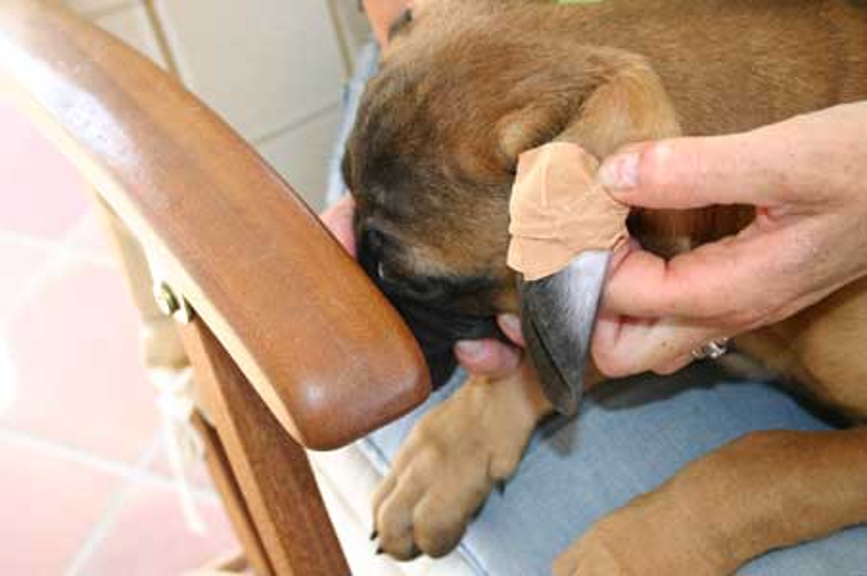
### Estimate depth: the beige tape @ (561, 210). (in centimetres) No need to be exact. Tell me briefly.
About 48 centimeters from the camera.

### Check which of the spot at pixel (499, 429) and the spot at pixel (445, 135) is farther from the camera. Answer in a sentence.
The spot at pixel (499, 429) is more distant.

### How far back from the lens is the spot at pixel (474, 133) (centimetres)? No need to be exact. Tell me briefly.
Approximately 53 centimeters.

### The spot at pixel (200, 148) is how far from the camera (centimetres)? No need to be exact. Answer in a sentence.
I'd say 50 centimeters.

